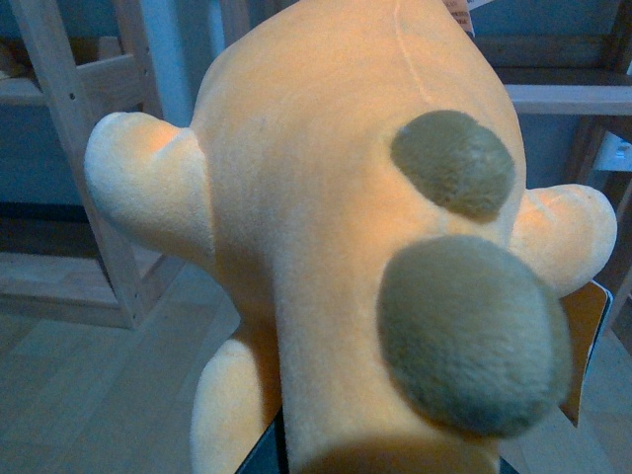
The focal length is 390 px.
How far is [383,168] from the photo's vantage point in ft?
0.200

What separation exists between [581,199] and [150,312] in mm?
919

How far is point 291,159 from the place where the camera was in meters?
0.077

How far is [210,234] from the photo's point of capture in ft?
0.345

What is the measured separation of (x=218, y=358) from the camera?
0.120m

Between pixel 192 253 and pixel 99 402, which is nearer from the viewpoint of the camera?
pixel 192 253

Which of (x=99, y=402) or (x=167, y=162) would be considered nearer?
(x=167, y=162)

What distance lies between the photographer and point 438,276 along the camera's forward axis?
0.160 feet

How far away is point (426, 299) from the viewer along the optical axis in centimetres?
4.8

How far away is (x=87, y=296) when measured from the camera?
89.4cm

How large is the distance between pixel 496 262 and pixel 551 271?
3.51 inches

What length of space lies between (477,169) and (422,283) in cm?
1.9

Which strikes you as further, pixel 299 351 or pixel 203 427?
pixel 203 427

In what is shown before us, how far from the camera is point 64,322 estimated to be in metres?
0.882

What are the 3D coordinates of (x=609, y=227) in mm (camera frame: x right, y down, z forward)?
(98, -5, 130)

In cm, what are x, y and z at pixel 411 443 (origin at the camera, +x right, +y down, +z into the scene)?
(1.2, 2.5, 4.9)

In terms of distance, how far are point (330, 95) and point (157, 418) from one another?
73.6 cm

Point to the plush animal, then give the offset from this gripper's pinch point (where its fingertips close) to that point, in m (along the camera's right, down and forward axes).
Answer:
(326, 218), offset (-0.006, -0.026, -0.037)
